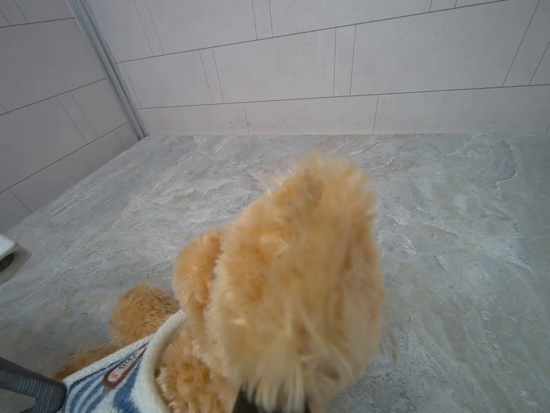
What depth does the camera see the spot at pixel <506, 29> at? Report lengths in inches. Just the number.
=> 17.1
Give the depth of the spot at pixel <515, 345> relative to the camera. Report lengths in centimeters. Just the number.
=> 21.2
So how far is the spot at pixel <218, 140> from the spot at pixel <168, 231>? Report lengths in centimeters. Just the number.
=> 33.8
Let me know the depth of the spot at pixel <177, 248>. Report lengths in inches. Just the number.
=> 14.0
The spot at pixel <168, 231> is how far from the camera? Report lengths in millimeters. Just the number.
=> 391
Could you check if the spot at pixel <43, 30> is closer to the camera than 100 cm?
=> yes
